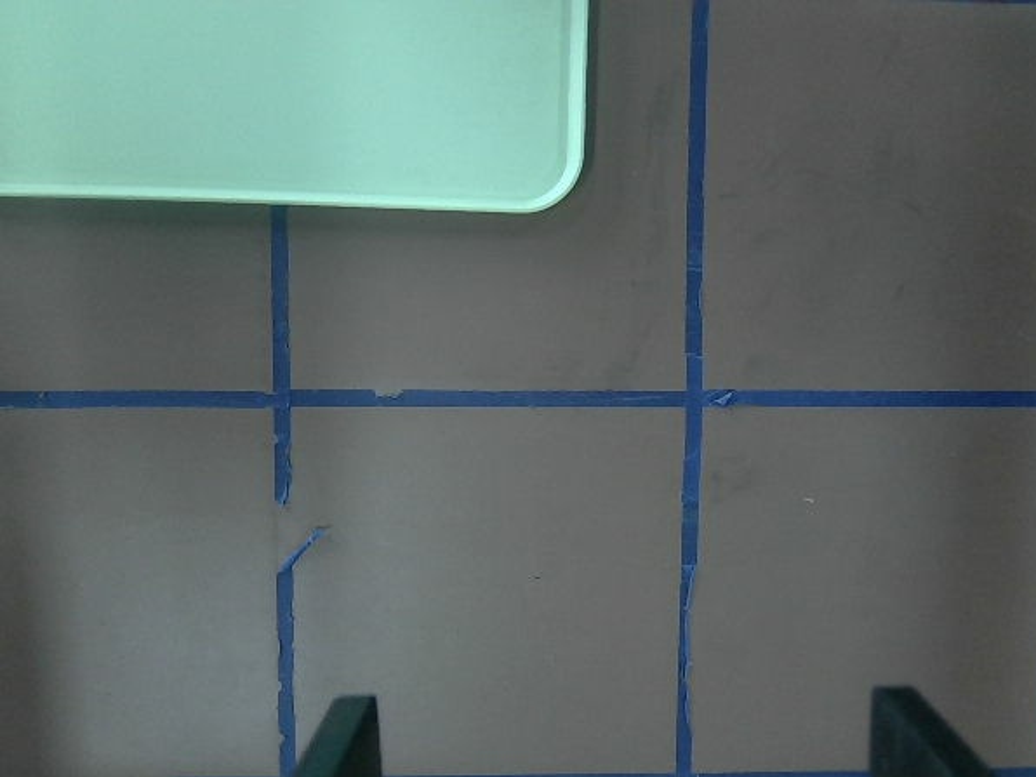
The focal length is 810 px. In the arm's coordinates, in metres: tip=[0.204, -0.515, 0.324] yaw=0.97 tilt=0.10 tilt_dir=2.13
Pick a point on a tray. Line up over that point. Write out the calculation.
Tray: at (280, 96)
Where the gripper would land: (564, 508)
Error right in the image ≈ -0.157 m
Error up in the image ≈ 0.242 m
Image right, in the arm's axes = (cos(yaw), sin(yaw)) = (cos(0.97), sin(0.97)) = (0.565, 0.825)
Image up, in the arm's axes = (-sin(yaw), cos(yaw)) = (-0.825, 0.565)
Move = error right · image right + error up · image up = -0.157 · (0.565, 0.825) + 0.242 · (-0.825, 0.565) = (-0.288, 0.007) m
Target = tip + move = (0.204, -0.515) + (-0.288, 0.007) = (-0.084, -0.508) m
Length of the move = √((-0.288)² + 0.007²) = 0.288 m
Lined up before moving (within 0.02 m)? 0.288 ≥ 0.02, so no
